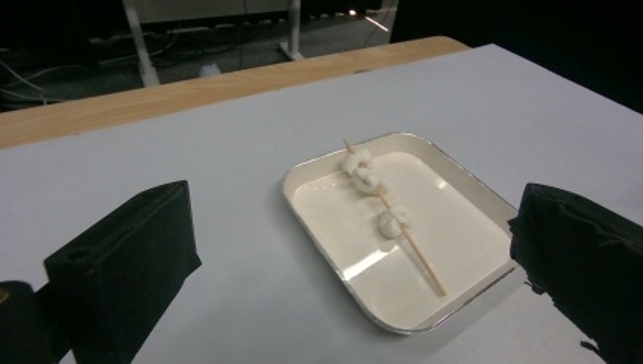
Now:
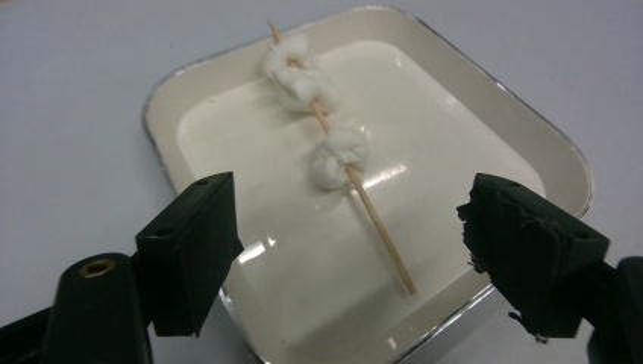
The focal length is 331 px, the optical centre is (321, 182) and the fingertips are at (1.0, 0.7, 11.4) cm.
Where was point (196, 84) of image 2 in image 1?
[304, 173]
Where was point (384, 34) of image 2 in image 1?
[409, 149]
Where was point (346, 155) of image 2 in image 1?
[401, 218]
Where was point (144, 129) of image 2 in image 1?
[281, 199]
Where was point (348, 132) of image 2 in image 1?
[400, 205]
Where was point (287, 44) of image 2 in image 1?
[359, 154]
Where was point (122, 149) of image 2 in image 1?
[258, 210]
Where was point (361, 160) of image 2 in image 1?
[408, 221]
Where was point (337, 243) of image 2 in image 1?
[397, 268]
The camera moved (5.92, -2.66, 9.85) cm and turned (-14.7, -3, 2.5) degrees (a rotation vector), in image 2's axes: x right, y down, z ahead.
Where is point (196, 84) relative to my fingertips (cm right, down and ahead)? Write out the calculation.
In image 1: (304, 173)
Lens distortion: small
Without the rotation = (304, 173) rotated by (14.7, 3, -2.5) degrees = (319, 86)
Disparity in x = 319 - 196 = 123 px
Pixels from centre = 319 - 321 = -2 px
Depth = (focal length * move right - pixels from centre * move ahead) / disparity = (331 * 5.92 - (-2) * 9.85) / 123 = (1959.52 - (-19.7)) / 123 = 1979.22 / 123 = 16.1 cm
Right of the camera = (x - centre x) * depth / focal length = (196 - 321) * 16.1 / 331 = -6.1 cm
Down from the camera = (y - centre y) * depth / focal length = (84 - 182) * 16.1 / 331 = -4.8 cm
From the fingertips = (right, down, depth) - fingertips = (-6.1, -4.8, 16.1) - (1.0, 0.7, 11.4) = (-7.1, -5.5, 4.7) cm
Between the fingers? no
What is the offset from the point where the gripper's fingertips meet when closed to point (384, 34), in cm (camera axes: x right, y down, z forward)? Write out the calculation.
In image 1: (409, 149)
Lens distortion: small
Without the rotation = (409, 149) rotated by (14.7, 3, -2.5) degrees = (431, 53)
Disparity in x = 431 - 384 = 47 px
Pixels from centre = 431 - 321 = 110 px
Depth = (focal length * move right - pixels from centre * move ahead) / disparity = (331 * 5.92 - 110 * 9.85) / 47 = (1959.52 - 1083.5) / 47 = 876.02 / 47 = 18.6 cm
Right of the camera = (x - centre x) * depth / focal length = (384 - 321) * 18.6 / 331 = 3.5 cm
Down from the camera = (y - centre y) * depth / focal length = (34 - 182) * 18.6 / 331 = -8.3 cm
From the fingertips = (right, down, depth) - fingertips = (3.5, -8.3, 18.6) - (1.0, 0.7, 11.4) = (2.5, -9.0, 7.2) cm
Between the fingers? no
